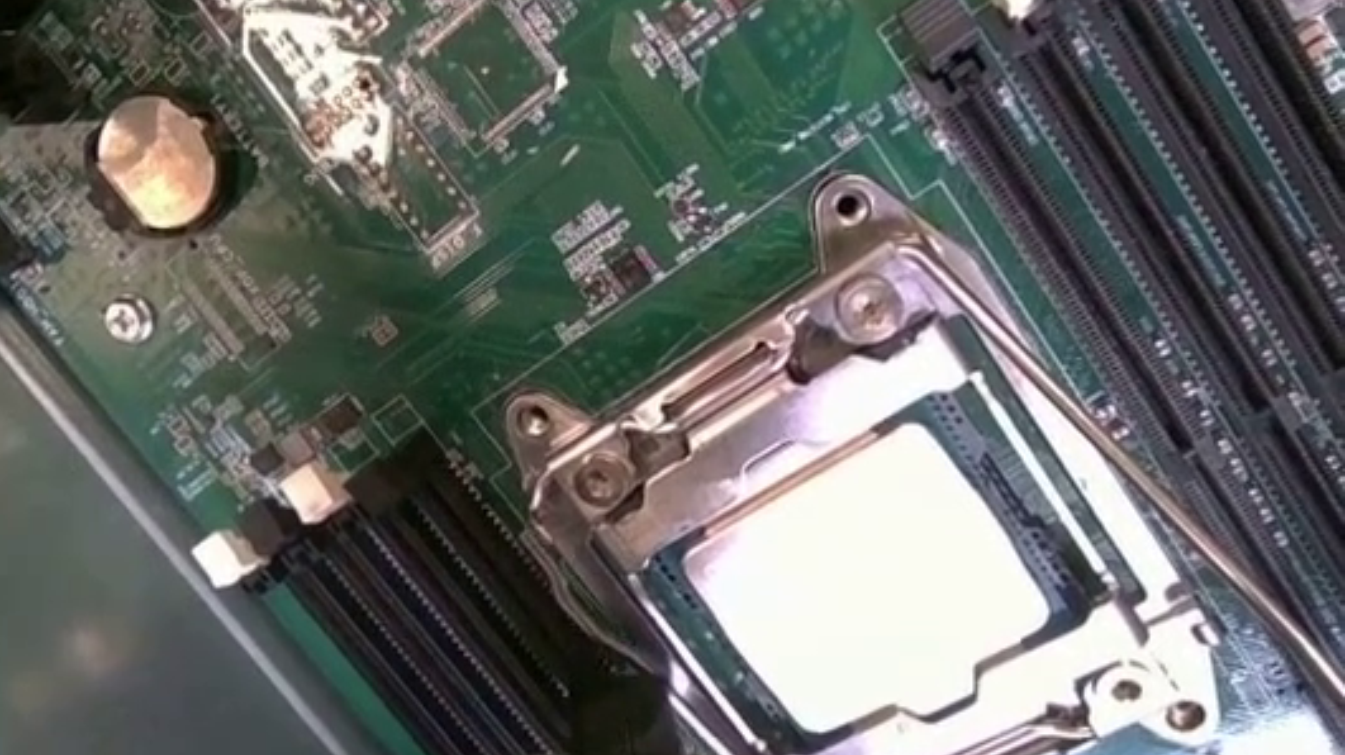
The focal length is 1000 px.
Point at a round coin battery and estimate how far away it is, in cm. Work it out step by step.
Position in the image: (155, 160)
Edges: (118, 104), (205, 213)
Span in the image = √((205 - 118)² + (213 - 104)²) = 139 px
True span ≈ 2.0 cm
Depth = focal length · true span / span in the image = 1000 · 2.0 / 139 = 14.4 cm
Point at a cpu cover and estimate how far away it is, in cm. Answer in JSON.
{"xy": [844, 396], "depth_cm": 13.8}
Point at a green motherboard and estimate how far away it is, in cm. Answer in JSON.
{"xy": [586, 135], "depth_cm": 14.1}
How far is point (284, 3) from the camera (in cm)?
14.4
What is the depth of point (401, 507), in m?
0.161
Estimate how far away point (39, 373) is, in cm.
16.7
